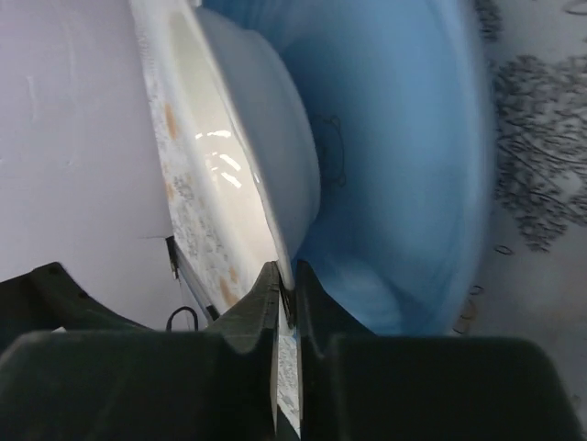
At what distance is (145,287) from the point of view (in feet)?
2.259

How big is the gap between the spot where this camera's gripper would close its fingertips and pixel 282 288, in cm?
2.9

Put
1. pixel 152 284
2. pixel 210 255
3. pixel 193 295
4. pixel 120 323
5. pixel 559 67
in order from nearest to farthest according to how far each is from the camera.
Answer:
pixel 559 67 < pixel 120 323 < pixel 210 255 < pixel 193 295 < pixel 152 284

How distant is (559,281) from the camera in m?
0.096

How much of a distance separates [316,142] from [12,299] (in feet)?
0.827

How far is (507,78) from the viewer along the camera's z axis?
9.5 centimetres

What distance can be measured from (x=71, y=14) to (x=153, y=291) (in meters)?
0.470

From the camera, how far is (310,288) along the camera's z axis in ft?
0.361

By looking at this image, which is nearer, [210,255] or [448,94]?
[448,94]

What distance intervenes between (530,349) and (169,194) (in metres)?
0.589

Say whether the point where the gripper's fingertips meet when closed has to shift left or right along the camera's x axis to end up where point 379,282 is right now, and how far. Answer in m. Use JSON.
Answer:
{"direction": "right", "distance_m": 0.039}

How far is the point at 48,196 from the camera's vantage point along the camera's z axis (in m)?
0.540

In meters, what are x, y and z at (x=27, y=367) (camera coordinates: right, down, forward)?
(-0.024, 0.013, 0.033)

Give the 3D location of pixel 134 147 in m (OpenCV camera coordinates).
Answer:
(-0.256, -0.123, 0.575)

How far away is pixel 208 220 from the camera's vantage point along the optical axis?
1.327 ft

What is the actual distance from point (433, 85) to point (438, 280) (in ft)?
0.219

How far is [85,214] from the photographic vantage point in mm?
579

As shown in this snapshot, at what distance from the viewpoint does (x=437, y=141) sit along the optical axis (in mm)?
115

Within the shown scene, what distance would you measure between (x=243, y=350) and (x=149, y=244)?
0.667m

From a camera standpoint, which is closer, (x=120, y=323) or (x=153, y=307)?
(x=120, y=323)

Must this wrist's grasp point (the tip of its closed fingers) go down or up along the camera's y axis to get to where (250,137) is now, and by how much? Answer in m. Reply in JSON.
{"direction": "up", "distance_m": 0.048}

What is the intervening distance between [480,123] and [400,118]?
3.0cm

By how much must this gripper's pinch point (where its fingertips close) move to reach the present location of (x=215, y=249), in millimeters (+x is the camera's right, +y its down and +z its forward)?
(-89, 9, 263)

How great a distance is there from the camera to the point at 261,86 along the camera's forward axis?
5.08 inches

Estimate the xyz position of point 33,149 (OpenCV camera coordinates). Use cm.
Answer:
(-37.1, -10.7, 50.7)

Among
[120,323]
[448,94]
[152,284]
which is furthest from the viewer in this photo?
[152,284]

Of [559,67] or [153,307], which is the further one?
[153,307]
